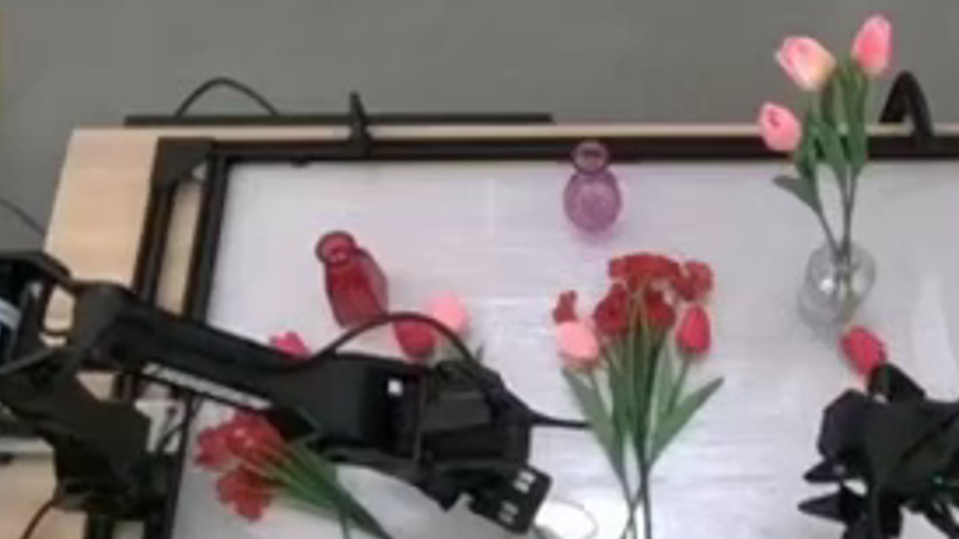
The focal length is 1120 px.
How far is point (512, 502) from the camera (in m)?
0.920
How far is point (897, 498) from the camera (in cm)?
84.8
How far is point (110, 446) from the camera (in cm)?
89.0
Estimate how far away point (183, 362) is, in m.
0.714
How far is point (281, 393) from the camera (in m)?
0.762
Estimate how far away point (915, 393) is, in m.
0.909
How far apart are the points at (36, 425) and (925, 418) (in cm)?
63.3
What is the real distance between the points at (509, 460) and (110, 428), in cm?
32.9
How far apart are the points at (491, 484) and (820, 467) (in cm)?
27.6
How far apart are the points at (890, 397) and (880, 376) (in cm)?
2.0
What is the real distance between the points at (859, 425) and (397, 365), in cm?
34.6
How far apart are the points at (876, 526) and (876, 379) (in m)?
0.129
